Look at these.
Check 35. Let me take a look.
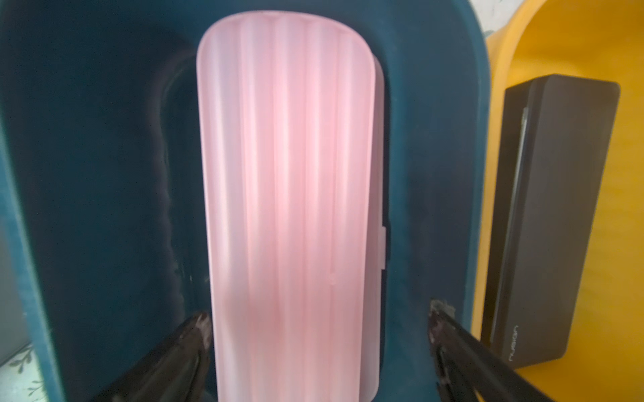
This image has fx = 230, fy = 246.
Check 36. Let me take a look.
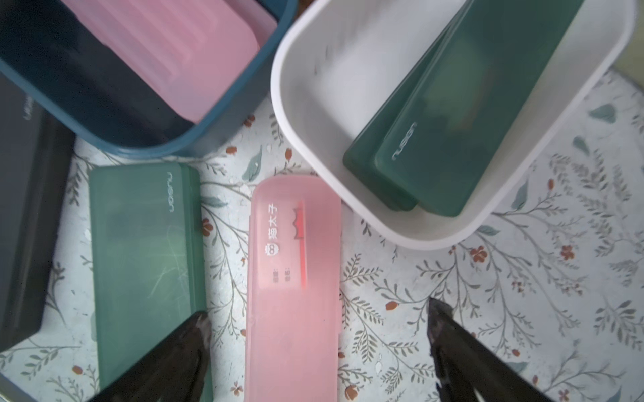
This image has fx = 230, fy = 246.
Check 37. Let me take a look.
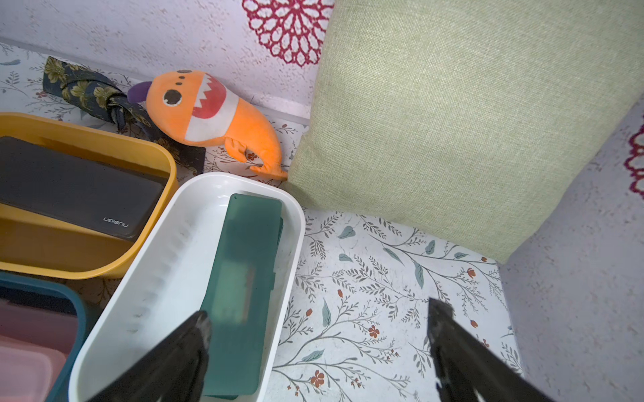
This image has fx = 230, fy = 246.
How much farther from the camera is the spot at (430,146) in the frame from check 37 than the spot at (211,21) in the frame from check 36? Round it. 0.13 metres
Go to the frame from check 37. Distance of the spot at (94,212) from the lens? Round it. approximately 0.26 metres
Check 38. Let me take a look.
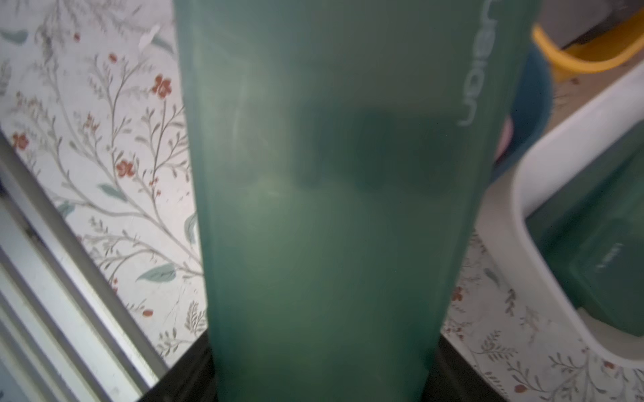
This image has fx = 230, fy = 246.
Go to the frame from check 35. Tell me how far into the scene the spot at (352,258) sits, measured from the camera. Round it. approximately 0.11 metres
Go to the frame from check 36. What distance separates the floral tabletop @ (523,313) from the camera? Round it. approximately 0.21 metres
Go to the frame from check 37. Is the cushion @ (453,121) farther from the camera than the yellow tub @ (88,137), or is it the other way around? the yellow tub
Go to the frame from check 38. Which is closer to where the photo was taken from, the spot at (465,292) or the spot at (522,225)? the spot at (522,225)
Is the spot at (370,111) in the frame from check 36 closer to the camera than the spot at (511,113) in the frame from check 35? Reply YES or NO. NO
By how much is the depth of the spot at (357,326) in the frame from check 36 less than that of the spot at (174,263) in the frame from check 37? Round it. 0.09 metres
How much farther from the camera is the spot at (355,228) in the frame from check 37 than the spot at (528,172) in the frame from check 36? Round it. 0.16 metres
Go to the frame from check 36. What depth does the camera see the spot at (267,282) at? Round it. approximately 0.18 metres
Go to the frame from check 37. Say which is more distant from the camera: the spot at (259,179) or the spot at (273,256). the spot at (259,179)
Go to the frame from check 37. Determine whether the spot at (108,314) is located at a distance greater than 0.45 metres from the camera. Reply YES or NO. NO
